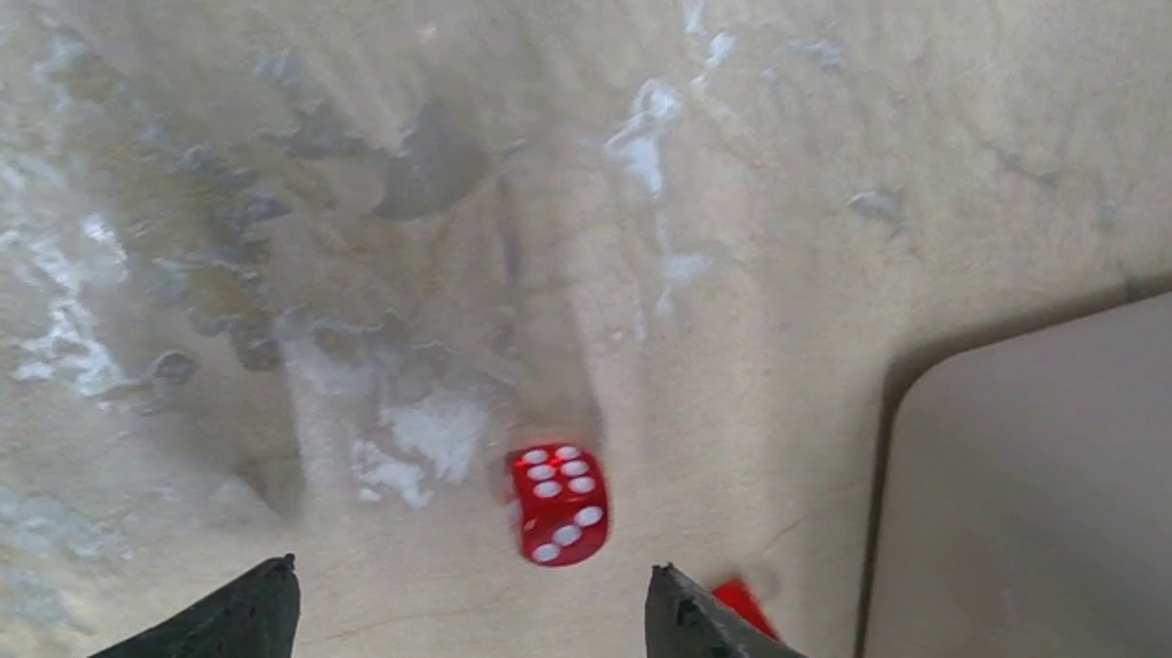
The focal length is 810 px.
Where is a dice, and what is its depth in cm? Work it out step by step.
Pixel: (554, 472)
Edge pixels: (554, 443), (565, 565)
Size in the image = √((565 - 554)² + (565 - 443)²) = 122 px
Actual size ≈ 2.4 cm
Depth = focal length × actual size / size in the image = 810 × 2.4 / 122 = 15.9 cm
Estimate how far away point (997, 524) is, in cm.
13.9
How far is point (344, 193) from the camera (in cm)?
12.3
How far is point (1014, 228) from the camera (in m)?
0.153
